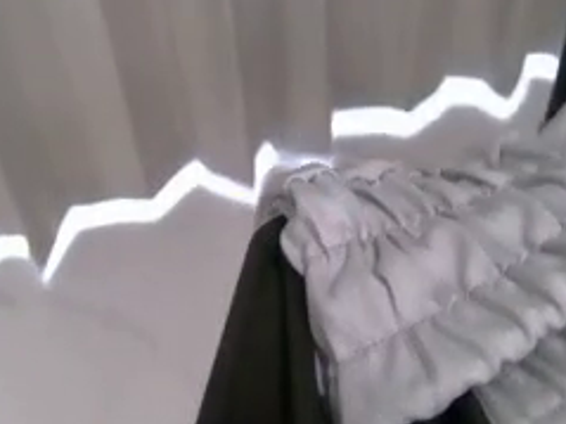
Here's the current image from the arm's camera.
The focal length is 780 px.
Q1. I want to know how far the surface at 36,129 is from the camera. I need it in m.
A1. From the lens, the surface at 36,129 is about 1.26 m away.

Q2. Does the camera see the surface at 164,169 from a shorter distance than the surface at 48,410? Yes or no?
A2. No.

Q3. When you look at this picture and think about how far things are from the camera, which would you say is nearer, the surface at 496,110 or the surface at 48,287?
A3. Of the surface at 496,110 and the surface at 48,287, the camera is closer to the surface at 48,287.

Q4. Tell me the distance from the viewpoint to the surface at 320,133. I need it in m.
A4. The surface at 320,133 is at a depth of 1.51 m.

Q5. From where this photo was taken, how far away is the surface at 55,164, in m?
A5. The distance between the lens and the surface at 55,164 is 1.32 m.

